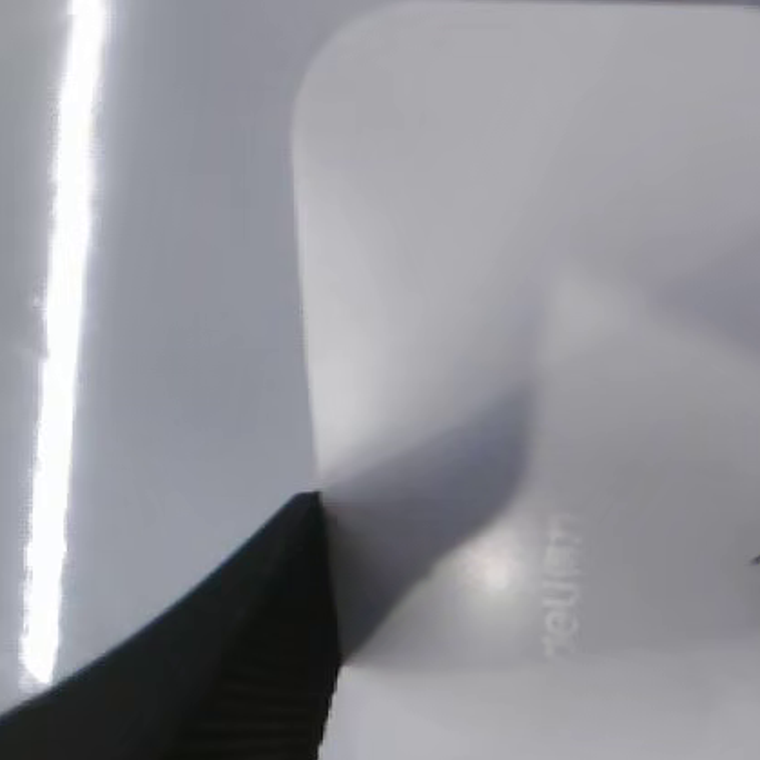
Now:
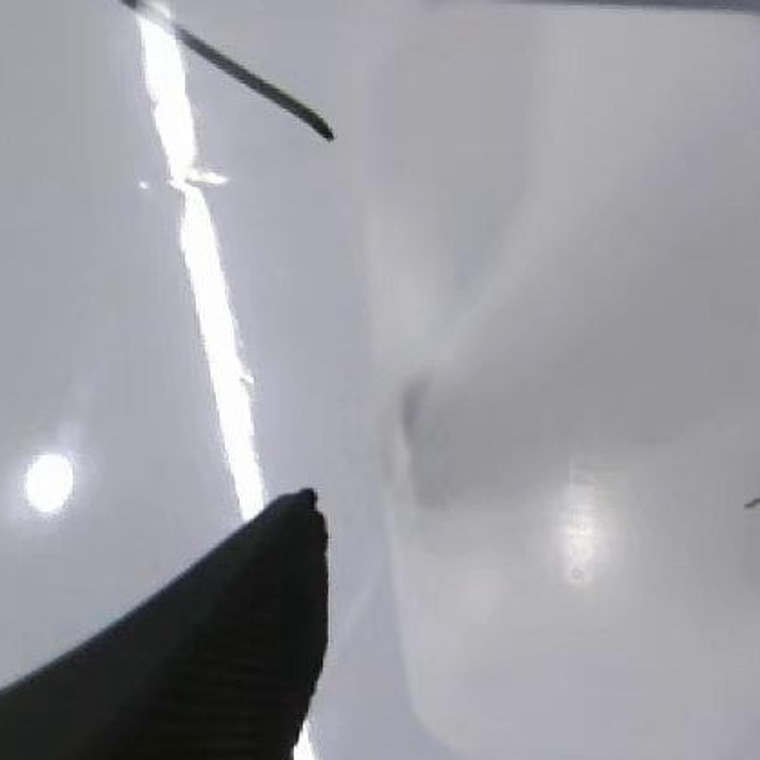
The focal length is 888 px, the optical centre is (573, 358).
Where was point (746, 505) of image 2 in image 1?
moved
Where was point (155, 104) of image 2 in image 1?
out of view
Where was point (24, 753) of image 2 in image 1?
on the gripper
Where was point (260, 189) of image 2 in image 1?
out of view
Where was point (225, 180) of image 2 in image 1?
out of view
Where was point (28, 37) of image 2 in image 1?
out of view
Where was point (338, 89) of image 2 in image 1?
out of view
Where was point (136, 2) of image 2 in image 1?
out of view
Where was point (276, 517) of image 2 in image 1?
on the gripper
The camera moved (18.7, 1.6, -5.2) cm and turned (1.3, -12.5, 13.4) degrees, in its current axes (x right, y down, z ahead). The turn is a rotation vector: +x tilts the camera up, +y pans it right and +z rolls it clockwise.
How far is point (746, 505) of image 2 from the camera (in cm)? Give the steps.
Same point in image 1: it moved, so can't triangulate
Depth ≈ 12.2 cm
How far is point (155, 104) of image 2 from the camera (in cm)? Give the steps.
Same point in image 1: out of view, so can't triangulate
Depth ≈ 14.6 cm
